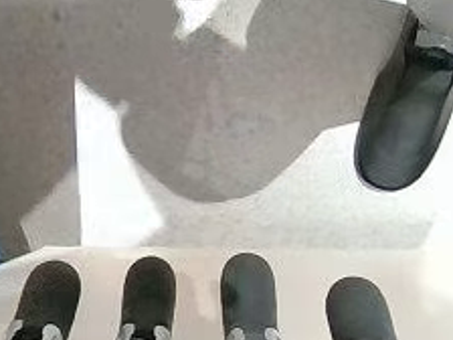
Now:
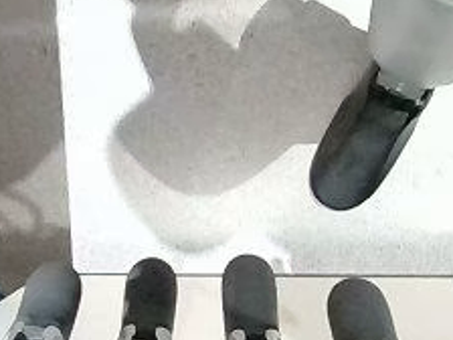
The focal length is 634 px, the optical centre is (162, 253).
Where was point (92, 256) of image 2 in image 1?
[101, 235]
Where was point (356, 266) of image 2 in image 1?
[382, 248]
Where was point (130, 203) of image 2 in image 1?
[143, 179]
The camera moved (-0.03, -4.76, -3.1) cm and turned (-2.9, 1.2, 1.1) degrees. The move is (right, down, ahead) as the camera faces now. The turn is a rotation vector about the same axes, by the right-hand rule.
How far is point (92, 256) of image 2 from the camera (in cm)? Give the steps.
In image 1: (101, 235)
Lens distortion: small
Corrected for the turn = (101, 235) rotated by (2.9, -1.2, -1.1) degrees = (87, 204)
Parallax in y = 204 - 256 = -52 px
Pixels from centre = 204 - 253 = -49 px
Depth = (focal length * move down - pixels from centre * move ahead) / parallax = (634 * (-4.76) - (-49) * (-3.1)) / (-52) = (-3017.84 - 151.9) / (-52) = -3169.74 / (-52) = 61.0 cm
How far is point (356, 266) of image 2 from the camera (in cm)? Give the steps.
In image 1: (382, 248)
Lens distortion: small
Corrected for the turn = (382, 248) rotated by (2.9, -1.2, -1.1) degrees = (367, 212)
Parallax in y = 212 - 266 = -54 px
Pixels from centre = 212 - 253 = -41 px
Depth = (focal length * move down - pixels from centre * move ahead) / parallax = (634 * (-4.76) - (-41) * (-3.1)) / (-54) = (-3017.84 - 127.1) / (-54) = -3144.94 / (-54) = 58.2 cm
